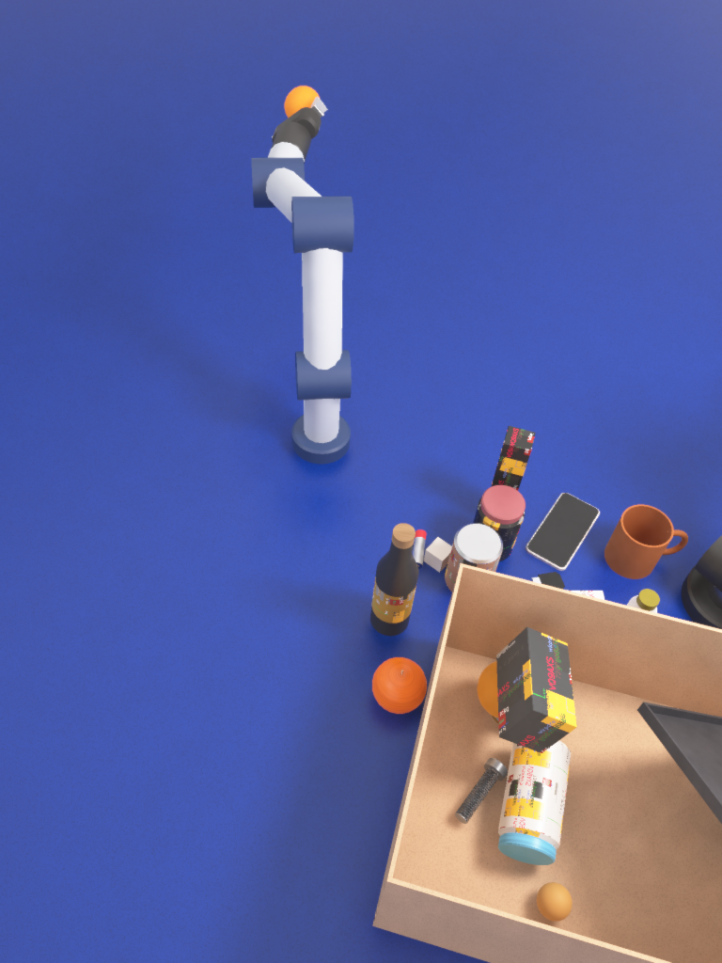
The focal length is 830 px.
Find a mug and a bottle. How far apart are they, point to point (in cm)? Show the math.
Mug: pixel (646, 531), depth ≈ 137.2 cm
Bottle: pixel (395, 584), depth ≈ 115.4 cm
Gap in the image plane ≈ 42.7 cm
Depth gap = 137.2 - 115.4 = 21.8 cm
Total distance = sqrt(gap in the image plane^2 + depth gap^2) = sqrt(42.7^2 + 21.8^2) = 47.9 cm
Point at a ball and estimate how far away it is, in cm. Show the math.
Position in the image: (554, 901)
Edge pixels: (537, 901), (572, 901)
Span in pixels = 572 - 537 = 35 px
Real span ≈ 4.1 cm
Distance from the camera = focal length * real span / span in pixels = 830 * 4.1 / 35 = 97.2 cm
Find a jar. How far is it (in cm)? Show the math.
Position in the image: (534, 804)
Edge pixels: (525, 862), (539, 753)
Span in pixels = sqrt((539 - 525)^2 + (862 - 753)^2) = 110 px
Real span ≈ 13.3 cm
Distance from the camera = focal length * real span / span in pixels = 830 * 13.3 / 110 = 100.4 cm
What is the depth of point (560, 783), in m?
1.066
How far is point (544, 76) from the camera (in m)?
2.425
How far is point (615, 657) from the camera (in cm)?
115.7
